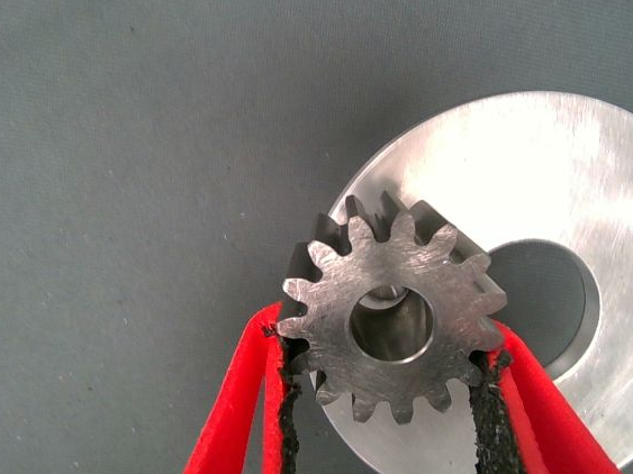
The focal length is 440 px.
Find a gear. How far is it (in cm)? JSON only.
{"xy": [388, 345], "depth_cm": 8.2}
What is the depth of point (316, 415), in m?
0.141
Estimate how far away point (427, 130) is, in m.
0.119
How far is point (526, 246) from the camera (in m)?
0.134
